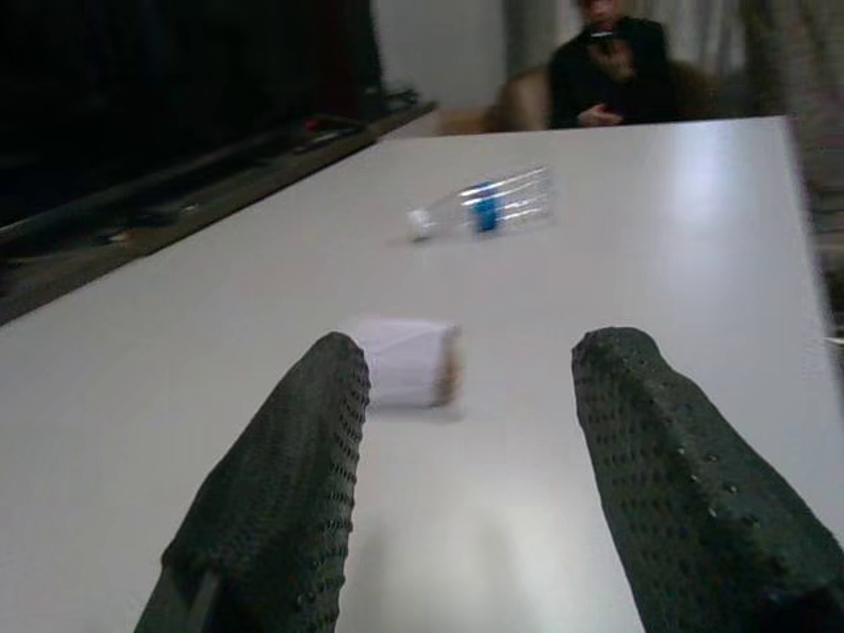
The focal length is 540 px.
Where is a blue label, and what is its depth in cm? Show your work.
Position in the image: (488, 205)
Endpoints: (485, 183), (485, 231)
Size in pixels = 231 - 183 = 48 px
Real size ≈ 4.7 cm
Distance = focal length × real size / size in pixels = 540 × 4.7 / 48 = 52.9 cm
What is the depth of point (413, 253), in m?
0.540
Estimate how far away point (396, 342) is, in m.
0.319
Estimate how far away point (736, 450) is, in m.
0.064
